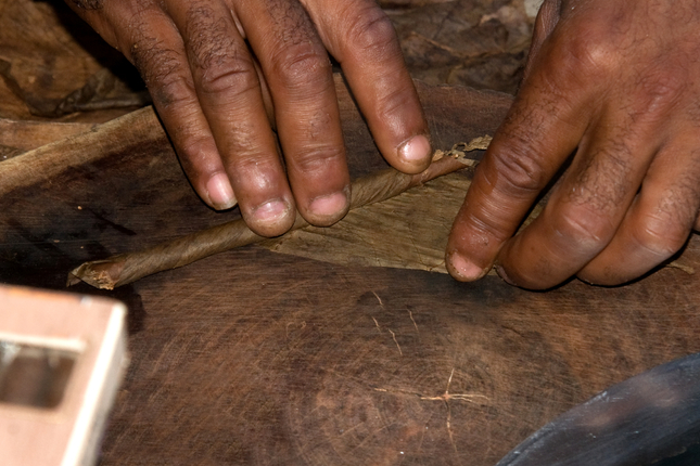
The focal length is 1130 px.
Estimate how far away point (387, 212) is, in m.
0.402
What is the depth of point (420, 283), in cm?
38.3
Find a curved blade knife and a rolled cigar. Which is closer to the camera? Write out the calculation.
Curved blade knife: at (665, 437), depth ≈ 33.8 cm
Rolled cigar: at (243, 234), depth ≈ 38.3 cm
Depths: 33.8 < 38.3
Closer: curved blade knife
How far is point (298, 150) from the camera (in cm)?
37.9
